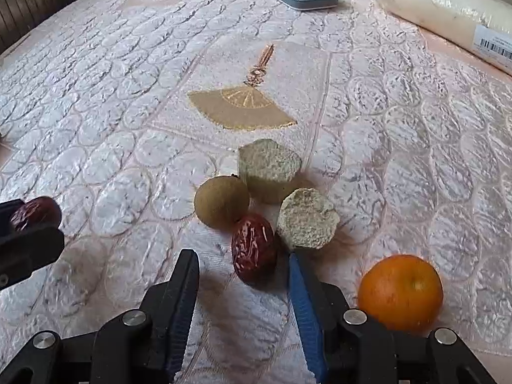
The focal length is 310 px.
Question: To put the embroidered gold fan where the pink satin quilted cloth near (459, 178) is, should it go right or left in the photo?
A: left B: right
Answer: B

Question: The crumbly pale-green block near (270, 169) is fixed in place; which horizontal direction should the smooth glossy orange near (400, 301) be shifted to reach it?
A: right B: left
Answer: B

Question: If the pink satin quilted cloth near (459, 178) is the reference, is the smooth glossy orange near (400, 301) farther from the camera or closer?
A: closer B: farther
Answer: A

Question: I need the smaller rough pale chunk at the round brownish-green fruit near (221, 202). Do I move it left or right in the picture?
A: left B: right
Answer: A

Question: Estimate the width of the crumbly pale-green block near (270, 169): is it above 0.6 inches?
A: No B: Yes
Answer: B

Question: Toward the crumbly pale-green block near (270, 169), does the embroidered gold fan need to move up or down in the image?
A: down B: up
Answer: A

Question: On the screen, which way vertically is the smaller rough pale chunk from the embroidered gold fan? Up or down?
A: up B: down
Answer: B

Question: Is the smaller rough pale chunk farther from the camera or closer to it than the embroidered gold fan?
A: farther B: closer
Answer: B

